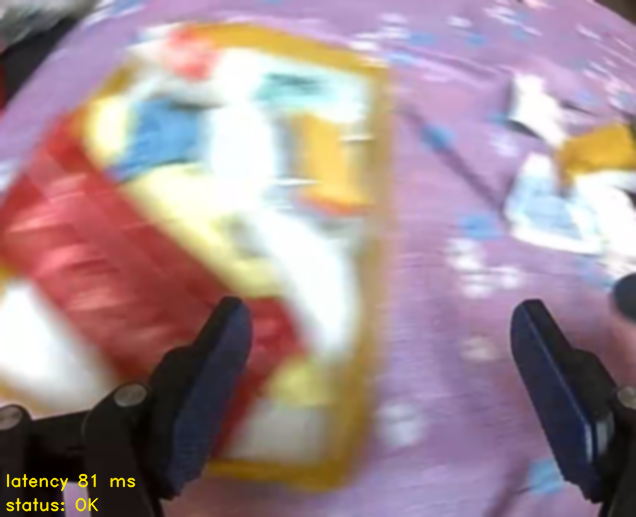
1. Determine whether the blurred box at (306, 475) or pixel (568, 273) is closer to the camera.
the blurred box at (306, 475)
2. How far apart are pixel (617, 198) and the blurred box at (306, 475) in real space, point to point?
roughly 33.8cm
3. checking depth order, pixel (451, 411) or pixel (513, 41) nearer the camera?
pixel (451, 411)
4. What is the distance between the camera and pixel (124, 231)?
roughly 18.4cm
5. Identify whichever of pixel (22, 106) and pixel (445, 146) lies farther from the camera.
pixel (445, 146)
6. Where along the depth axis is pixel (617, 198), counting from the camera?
roughly 33.1cm
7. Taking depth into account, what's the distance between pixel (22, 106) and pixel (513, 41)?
roughly 53.1cm
